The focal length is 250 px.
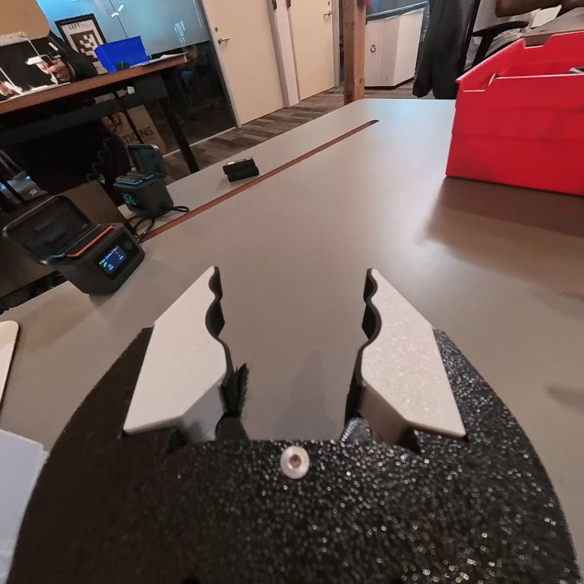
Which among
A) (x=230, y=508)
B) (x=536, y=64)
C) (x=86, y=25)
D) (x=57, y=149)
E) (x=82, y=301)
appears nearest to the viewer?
(x=230, y=508)

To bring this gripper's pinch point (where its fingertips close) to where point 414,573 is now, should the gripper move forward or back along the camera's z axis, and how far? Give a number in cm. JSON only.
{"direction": "back", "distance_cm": 11.5}

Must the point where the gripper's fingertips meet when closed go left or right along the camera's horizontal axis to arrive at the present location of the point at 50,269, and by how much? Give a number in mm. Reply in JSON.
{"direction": "left", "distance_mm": 365}

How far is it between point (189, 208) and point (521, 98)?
0.422 m

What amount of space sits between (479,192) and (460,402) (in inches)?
12.68

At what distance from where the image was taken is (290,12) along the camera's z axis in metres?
3.346

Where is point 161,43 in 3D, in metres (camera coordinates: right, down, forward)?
(-1.465, -2.775, 2.741)

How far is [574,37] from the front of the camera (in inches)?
12.07

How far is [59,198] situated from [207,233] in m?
0.157

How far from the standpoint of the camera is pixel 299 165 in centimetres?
44.1

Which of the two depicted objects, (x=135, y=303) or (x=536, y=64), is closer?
(x=135, y=303)

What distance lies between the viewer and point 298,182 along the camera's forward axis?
0.396 m

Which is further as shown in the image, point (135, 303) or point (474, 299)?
point (135, 303)

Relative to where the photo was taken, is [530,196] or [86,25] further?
[86,25]

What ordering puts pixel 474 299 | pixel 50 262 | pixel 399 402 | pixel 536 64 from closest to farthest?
pixel 399 402, pixel 474 299, pixel 50 262, pixel 536 64

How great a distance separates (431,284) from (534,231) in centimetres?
12.2

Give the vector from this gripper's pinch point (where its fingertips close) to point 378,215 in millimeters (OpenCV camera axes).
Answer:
(105, -78, 144)

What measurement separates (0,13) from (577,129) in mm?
1674

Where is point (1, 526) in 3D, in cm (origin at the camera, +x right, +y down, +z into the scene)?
(-11.4, 9.2, 9.6)

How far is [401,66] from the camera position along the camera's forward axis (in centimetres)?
345.8

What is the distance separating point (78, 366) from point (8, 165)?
381.1 cm

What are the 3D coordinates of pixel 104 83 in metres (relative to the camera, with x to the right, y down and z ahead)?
(-0.830, -0.923, 1.083)

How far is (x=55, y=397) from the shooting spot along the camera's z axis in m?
0.201

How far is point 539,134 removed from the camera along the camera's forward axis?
0.241 metres

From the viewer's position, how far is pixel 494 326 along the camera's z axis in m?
0.177

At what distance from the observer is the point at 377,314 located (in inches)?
3.76

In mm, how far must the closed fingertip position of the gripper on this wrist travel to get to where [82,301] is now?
275
